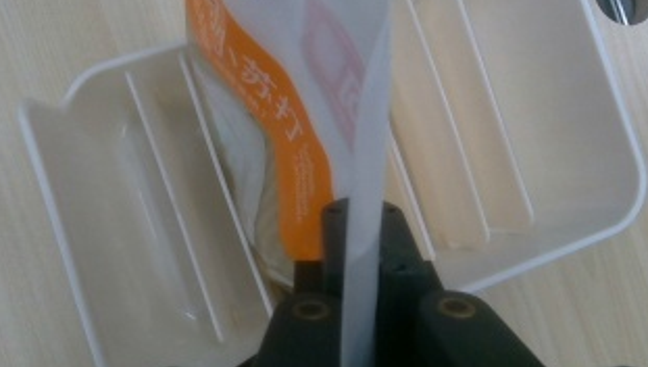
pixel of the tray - 565,130
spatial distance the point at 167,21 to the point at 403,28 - 135 mm
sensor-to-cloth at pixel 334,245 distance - Not in view
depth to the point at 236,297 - 253 mm
